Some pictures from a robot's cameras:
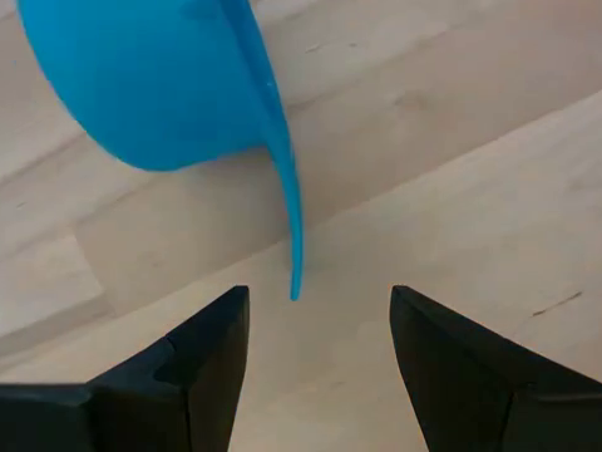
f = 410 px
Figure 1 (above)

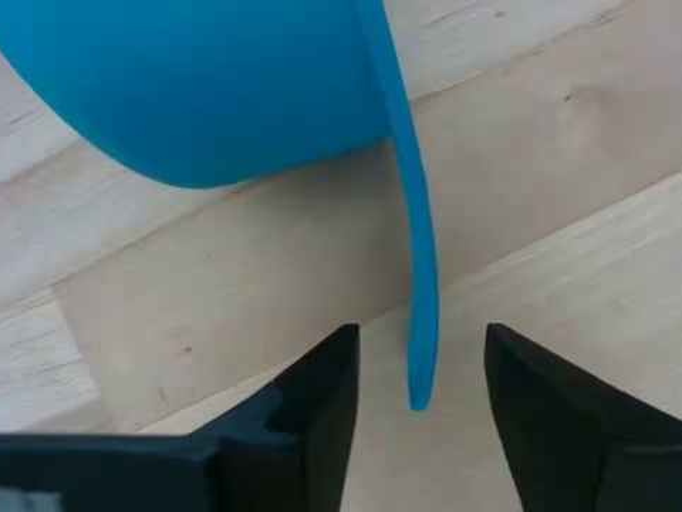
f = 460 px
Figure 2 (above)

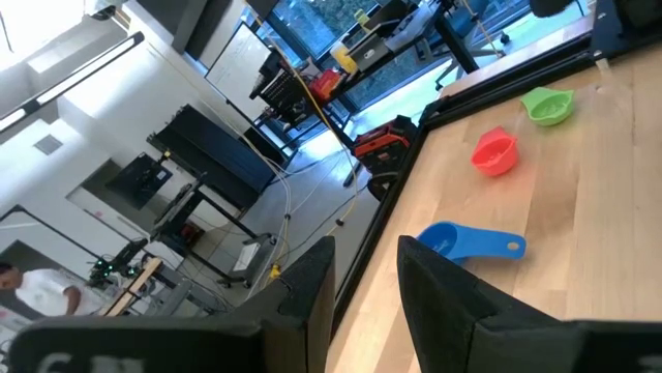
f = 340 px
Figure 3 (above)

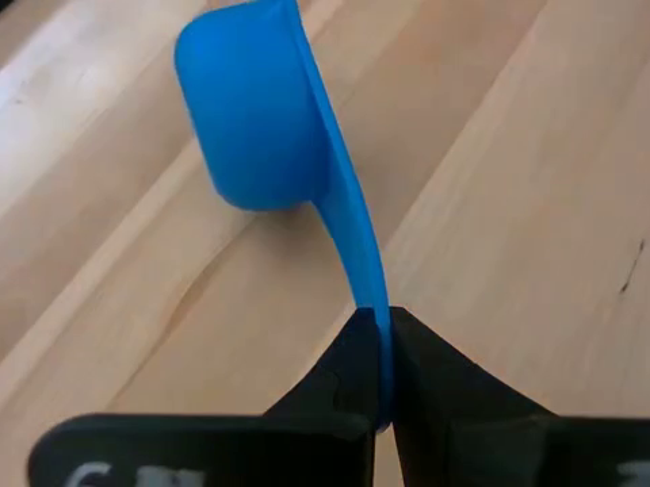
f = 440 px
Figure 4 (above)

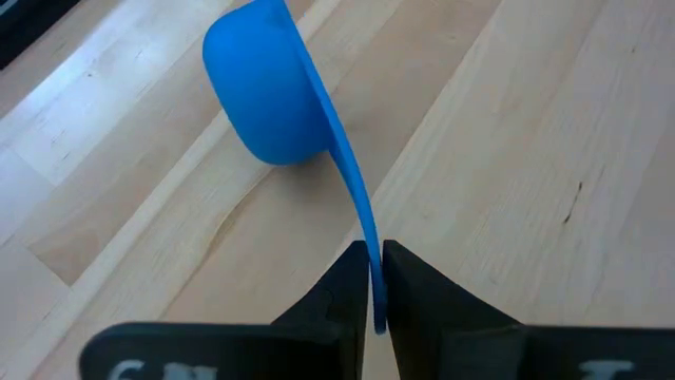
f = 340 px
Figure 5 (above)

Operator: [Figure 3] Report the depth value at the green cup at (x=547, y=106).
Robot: Looks like 46.3 cm.
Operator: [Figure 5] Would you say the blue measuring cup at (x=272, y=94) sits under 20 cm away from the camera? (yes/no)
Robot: yes
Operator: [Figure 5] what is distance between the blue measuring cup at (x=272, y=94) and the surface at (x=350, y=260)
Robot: It's about 6.4 cm.
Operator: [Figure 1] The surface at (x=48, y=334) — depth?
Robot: Around 17.4 cm.
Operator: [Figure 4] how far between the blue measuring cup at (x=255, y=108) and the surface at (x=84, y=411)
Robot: Estimated: 13.4 cm.
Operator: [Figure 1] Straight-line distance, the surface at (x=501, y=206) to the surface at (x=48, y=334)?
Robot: Around 20.3 cm, point to point.
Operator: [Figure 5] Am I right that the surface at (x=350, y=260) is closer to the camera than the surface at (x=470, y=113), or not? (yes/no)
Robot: yes
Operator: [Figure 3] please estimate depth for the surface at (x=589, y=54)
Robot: Depth: 46.7 cm.
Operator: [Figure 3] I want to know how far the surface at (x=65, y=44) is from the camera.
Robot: 352.2 cm.
